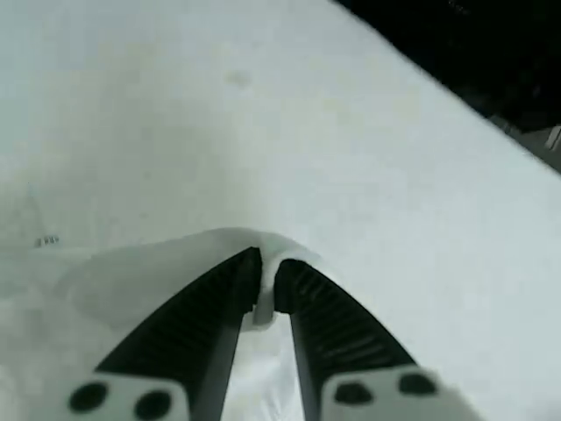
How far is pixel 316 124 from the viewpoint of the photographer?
1.049 ft

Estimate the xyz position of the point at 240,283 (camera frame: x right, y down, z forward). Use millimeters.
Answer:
(-15, 22, 119)

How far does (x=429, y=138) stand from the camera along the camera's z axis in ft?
1.078

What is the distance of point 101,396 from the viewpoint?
0.238 feet

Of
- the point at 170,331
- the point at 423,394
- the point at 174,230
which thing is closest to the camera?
the point at 423,394

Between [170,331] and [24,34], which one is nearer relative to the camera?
[170,331]

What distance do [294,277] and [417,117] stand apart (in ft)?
0.831

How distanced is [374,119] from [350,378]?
0.909 feet

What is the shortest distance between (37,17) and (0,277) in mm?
201

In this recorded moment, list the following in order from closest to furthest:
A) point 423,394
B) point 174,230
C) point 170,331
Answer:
point 423,394 → point 170,331 → point 174,230

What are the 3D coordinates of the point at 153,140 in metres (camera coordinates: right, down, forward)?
(-0.103, -0.053, 0.301)

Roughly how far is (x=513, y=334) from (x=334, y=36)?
28.0 cm

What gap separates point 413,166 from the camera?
0.322 m

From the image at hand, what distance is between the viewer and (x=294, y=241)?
0.297 metres

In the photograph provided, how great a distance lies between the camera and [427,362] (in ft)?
0.947

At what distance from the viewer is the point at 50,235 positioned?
0.277 meters

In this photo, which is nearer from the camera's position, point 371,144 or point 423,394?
point 423,394

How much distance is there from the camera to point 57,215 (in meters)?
0.281

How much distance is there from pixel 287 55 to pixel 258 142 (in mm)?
80

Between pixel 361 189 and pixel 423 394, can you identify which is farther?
pixel 361 189

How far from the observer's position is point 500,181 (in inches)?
12.91

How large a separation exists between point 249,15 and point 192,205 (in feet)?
0.553

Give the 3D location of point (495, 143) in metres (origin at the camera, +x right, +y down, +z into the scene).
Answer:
(0.174, -0.057, 0.334)
